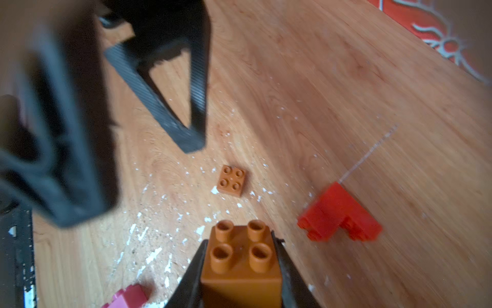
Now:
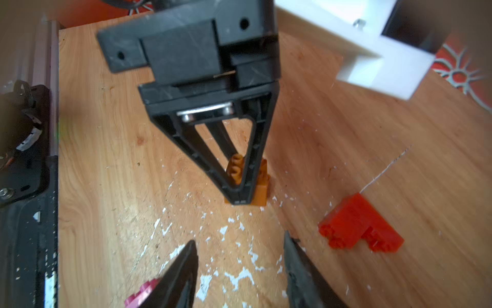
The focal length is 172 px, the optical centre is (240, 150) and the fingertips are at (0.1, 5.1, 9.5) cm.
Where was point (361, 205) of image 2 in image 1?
[338, 194]
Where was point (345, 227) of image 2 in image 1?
[321, 218]
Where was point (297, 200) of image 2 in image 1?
[276, 193]
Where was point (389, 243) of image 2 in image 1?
[366, 232]
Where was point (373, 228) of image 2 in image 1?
[350, 217]
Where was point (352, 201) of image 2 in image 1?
[330, 190]
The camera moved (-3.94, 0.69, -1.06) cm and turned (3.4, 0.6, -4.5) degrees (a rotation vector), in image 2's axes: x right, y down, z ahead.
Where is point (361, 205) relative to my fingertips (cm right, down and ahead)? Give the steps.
In image 1: (338, 194)
Lens distortion: small
With the camera's turn undone = (338, 194) rotated by (-3.4, -0.6, 4.5) degrees = (333, 212)
Shift in x = 333 - 361 = -28 px
Pixels from centre = 333 - 240 = 93 px
Depth = (focal length * move right - pixels from centre * move ahead) / shift = (172 * (-3.94) - 93 * (-1.06)) / (-28) = (-677.68 - (-98.58)) / (-28) = -579.1 / (-28) = 20.7 cm
Right of the camera ≈ 14.6 cm
Down from the camera ≈ 6.2 cm
From the fingertips = (right, down, depth) - fingertips = (14.6, 6.2, 20.7) - (0.1, 5.1, 9.5) = (14.5, 1.1, 11.2) cm
Is that point where the fingertips would close? no
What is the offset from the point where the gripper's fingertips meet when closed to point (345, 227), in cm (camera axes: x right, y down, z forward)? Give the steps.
In image 1: (321, 218)
Lens distortion: small
With the camera's turn undone = (321, 218) rotated by (-3.4, -0.6, 4.5) degrees = (315, 236)
Shift in x = 315 - 345 = -30 px
Pixels from centre = 315 - 240 = 75 px
Depth = (focal length * move right - pixels from centre * move ahead) / shift = (172 * (-3.94) - 75 * (-1.06)) / (-30) = (-677.68 - (-79.5)) / (-30) = -598.18 / (-30) = 19.9 cm
Right of the camera ≈ 12.1 cm
Down from the camera ≈ 8.3 cm
From the fingertips = (right, down, depth) - fingertips = (12.1, 8.3, 19.9) - (0.1, 5.1, 9.5) = (12.0, 3.2, 10.4) cm
Is that point where the fingertips would close? no
